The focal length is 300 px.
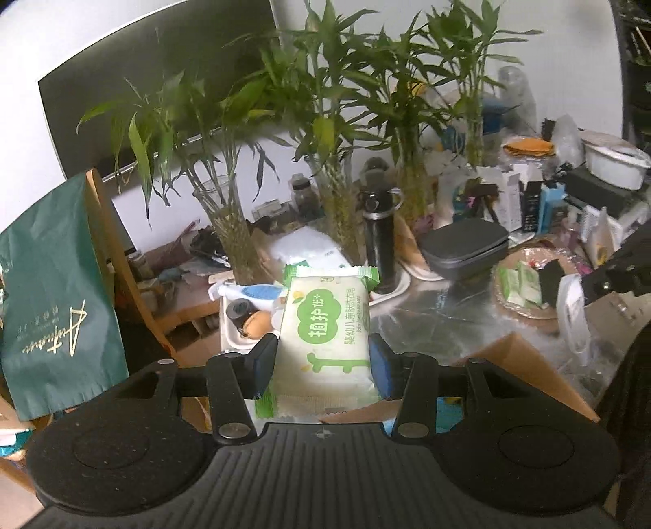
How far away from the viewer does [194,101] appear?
0.464 meters

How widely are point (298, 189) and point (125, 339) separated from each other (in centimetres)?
74.0

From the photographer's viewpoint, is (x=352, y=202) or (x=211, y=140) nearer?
(x=211, y=140)

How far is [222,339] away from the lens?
643 millimetres

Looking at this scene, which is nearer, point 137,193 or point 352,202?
point 352,202

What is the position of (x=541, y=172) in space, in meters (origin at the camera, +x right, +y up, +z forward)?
(0.582, 0.262, 0.616)

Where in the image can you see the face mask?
(572, 315)

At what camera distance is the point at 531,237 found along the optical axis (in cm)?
69.1

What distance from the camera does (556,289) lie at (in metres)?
0.490

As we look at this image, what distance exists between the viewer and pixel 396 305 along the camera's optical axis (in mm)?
637

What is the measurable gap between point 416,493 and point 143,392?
0.076 meters

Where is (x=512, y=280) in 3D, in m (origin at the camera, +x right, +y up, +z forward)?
(0.411, -0.021, 0.562)

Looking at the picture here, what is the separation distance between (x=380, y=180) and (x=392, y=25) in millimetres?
712

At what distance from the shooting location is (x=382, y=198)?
544mm

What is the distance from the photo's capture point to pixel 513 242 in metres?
0.691

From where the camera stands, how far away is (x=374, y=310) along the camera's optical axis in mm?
639

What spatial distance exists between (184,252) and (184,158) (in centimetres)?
62.5

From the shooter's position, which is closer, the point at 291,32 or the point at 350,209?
the point at 291,32
